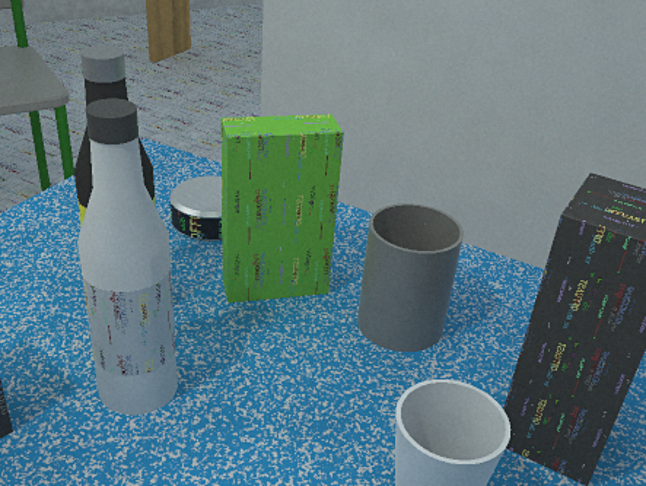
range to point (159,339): 20 inches
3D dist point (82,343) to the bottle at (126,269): 7 inches
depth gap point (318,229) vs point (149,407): 4 inches
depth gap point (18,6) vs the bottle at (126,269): 61 inches
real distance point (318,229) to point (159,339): 7 inches
